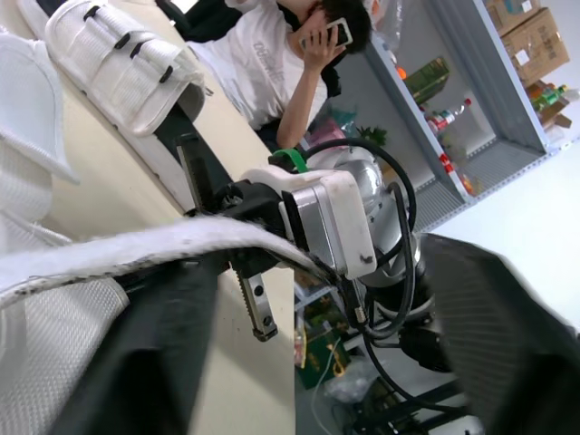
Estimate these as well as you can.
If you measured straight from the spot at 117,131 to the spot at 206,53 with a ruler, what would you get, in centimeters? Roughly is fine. 98 cm
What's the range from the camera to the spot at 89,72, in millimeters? 278 mm
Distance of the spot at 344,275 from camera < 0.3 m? Yep
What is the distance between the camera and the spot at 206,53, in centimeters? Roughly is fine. 115 cm
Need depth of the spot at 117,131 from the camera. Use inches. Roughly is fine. 12 in
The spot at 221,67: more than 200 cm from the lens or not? Nope
